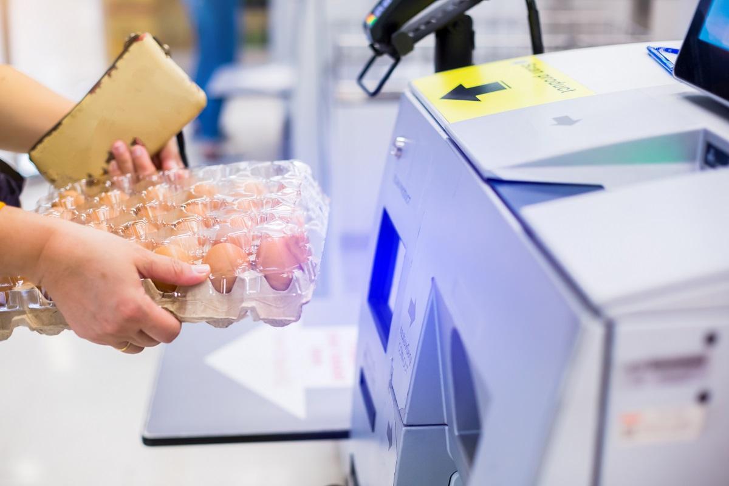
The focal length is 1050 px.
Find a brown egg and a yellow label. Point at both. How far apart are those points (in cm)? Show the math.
Brown egg: pixel (280, 259), depth: about 111.8 cm
Yellow label: pixel (497, 88), depth: about 115.5 cm
Offset in the image plane: about 30.0 cm
Depth offset = 115.5 - 111.8 = 3.7 cm
Total distance = sqrt(offset in the image plane^2 + depth offset^2) = sqrt(30.0^2 + 3.7^2) = 30.2 cm
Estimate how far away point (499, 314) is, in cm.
88.2
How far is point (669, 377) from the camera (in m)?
0.814
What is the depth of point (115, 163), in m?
1.374
